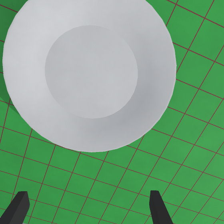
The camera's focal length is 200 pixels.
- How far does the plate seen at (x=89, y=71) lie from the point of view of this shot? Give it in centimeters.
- Approximately 29.8 cm
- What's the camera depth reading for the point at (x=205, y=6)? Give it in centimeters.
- Approximately 27.2 cm
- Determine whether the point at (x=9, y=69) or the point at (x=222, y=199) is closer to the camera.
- The point at (x=9, y=69)
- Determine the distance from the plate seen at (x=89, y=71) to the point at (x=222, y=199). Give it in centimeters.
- Approximately 36.6 cm
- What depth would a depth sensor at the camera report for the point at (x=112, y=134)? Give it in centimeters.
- Approximately 32.5 cm
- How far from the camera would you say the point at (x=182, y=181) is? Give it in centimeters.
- Approximately 37.9 cm
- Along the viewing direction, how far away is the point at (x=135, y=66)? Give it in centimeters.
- Approximately 29.7 cm
